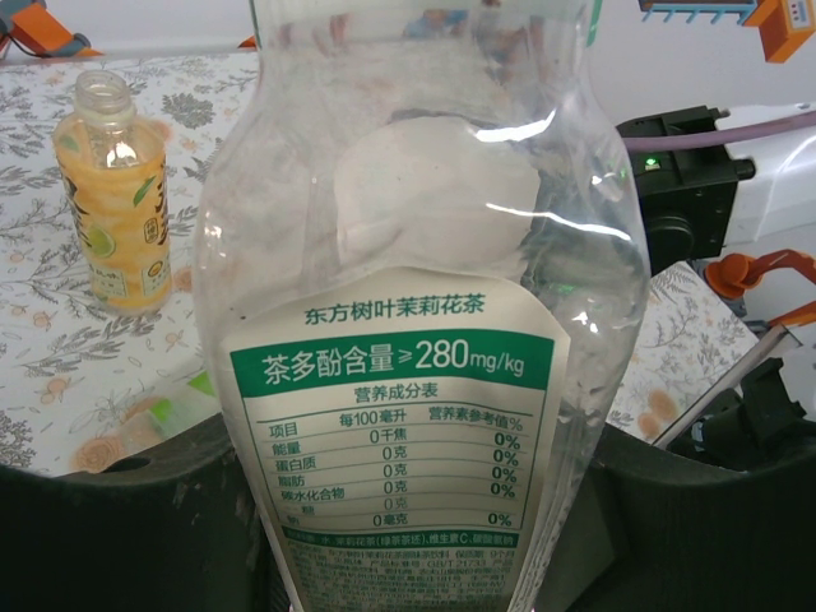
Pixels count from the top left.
The breadth of the bottle at x=109, y=147 is about 6.1 cm.
Of the two, the white-and-green label at x=400, y=392 and the bottle at x=109, y=147, the one nearest the camera is the white-and-green label.
